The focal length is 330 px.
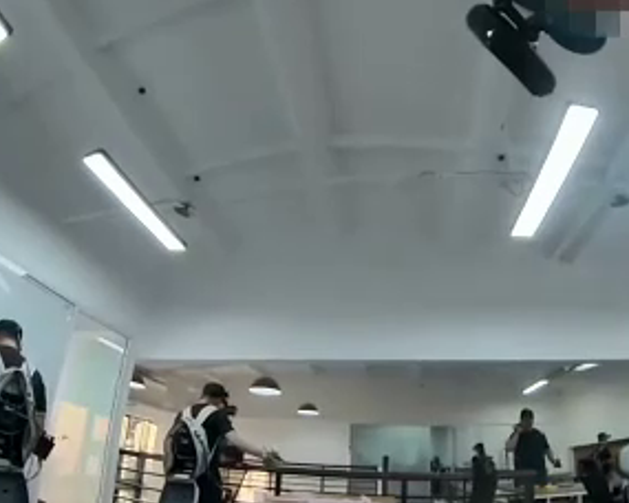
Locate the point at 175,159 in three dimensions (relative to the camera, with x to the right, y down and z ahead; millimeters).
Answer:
(-1340, -931, 3245)

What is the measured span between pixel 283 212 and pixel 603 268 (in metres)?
3.861

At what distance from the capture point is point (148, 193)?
3372mm

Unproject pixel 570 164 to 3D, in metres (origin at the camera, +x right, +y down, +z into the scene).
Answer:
(1.586, -0.643, 1.849)

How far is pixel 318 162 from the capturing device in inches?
128.28

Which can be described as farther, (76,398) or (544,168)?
(76,398)

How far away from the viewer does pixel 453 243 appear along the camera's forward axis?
3805 millimetres

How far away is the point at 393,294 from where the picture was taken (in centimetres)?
355.6

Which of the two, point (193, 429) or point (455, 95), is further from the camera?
point (455, 95)

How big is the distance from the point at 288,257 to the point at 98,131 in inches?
94.01

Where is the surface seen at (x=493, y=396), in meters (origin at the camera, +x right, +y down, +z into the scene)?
(2.874, 2.179, 4.515)

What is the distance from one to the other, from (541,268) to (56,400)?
533.8 centimetres

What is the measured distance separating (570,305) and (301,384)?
4.095 meters

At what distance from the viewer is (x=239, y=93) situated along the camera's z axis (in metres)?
2.751

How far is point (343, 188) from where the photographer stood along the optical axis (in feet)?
11.458

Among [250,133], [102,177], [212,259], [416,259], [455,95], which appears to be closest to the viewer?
[102,177]

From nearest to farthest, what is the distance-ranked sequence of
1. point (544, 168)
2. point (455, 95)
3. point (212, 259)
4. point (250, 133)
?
1. point (544, 168)
2. point (455, 95)
3. point (250, 133)
4. point (212, 259)

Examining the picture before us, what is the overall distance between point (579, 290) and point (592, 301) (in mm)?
199

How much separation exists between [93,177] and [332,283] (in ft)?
9.025

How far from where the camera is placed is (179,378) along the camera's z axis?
16.948 ft

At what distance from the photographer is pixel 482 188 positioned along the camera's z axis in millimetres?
3177

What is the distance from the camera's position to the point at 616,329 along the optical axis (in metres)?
2.849

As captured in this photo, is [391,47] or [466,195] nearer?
[391,47]
